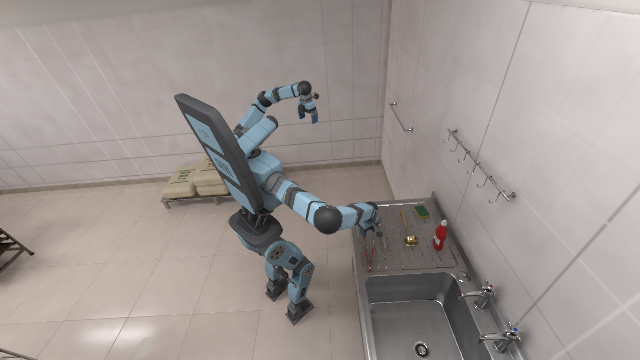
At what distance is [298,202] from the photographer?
1.035 metres

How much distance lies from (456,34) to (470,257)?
1209 millimetres

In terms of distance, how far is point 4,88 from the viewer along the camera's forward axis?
3023 millimetres

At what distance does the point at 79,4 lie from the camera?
2.533 m

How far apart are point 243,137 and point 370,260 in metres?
0.994

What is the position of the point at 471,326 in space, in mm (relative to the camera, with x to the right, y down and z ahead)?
(733, 709, 1246)

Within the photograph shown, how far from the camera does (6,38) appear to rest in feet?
8.867

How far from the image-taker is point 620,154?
644 millimetres

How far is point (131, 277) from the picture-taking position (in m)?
2.629

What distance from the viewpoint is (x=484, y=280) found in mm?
1293

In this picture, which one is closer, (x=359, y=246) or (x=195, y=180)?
(x=359, y=246)

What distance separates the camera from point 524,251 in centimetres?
100.1

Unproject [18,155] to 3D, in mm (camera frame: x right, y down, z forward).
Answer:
(-4213, -342, 3598)

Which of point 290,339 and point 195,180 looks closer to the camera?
point 290,339

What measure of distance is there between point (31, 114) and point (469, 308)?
4986 millimetres

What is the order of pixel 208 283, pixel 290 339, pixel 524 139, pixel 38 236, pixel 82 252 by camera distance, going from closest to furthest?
pixel 524 139
pixel 290 339
pixel 208 283
pixel 82 252
pixel 38 236

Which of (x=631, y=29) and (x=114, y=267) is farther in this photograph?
(x=114, y=267)

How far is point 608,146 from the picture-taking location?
0.670 m

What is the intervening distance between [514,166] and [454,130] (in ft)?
1.611

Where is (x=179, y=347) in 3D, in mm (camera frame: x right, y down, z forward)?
(-1131, 1348, 2072)

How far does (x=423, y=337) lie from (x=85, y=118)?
4327 millimetres

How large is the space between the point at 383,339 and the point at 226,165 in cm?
126.8

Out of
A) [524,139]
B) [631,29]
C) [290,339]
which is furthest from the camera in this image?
[290,339]
